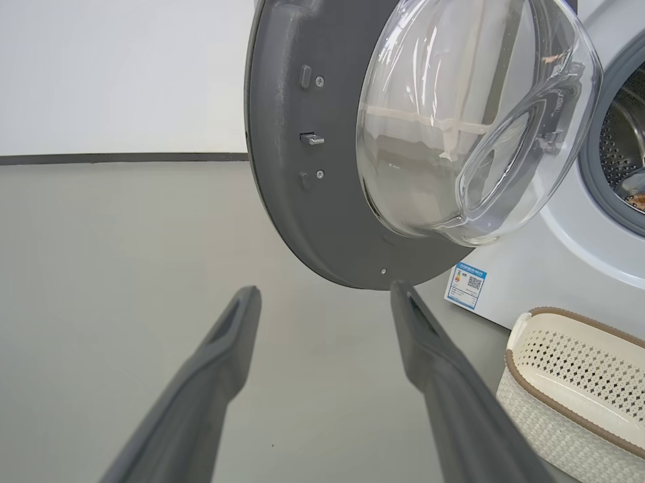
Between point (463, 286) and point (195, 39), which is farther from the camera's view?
point (195, 39)

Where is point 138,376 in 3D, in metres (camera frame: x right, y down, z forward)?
(-0.332, 0.244, 0.600)

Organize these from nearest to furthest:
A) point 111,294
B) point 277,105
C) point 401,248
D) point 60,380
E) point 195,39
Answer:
point 277,105 → point 401,248 → point 60,380 → point 111,294 → point 195,39

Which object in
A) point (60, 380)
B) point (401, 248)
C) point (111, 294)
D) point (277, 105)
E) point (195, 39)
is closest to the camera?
point (277, 105)

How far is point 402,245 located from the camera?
403 mm

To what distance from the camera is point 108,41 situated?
1.34 m

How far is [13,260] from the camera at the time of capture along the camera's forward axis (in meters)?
0.89

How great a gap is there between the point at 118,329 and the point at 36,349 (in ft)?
0.48

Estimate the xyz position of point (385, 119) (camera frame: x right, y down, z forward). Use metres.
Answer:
(0.055, -0.107, 0.285)

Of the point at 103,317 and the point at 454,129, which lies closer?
the point at 454,129

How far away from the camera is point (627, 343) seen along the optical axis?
50.2 cm

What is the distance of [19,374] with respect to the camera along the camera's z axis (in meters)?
0.60

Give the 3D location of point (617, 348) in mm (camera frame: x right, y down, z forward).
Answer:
(486, 177, 513)

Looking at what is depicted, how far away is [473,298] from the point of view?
69.4 cm

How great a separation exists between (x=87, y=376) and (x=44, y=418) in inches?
3.38

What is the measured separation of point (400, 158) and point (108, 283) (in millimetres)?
814

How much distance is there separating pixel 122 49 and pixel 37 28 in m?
0.33

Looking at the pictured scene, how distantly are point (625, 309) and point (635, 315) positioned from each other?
16mm

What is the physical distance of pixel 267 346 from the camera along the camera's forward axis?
2.156ft

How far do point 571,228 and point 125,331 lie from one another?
2.823 ft

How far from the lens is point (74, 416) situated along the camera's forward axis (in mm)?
536

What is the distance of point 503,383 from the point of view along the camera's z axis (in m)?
0.50
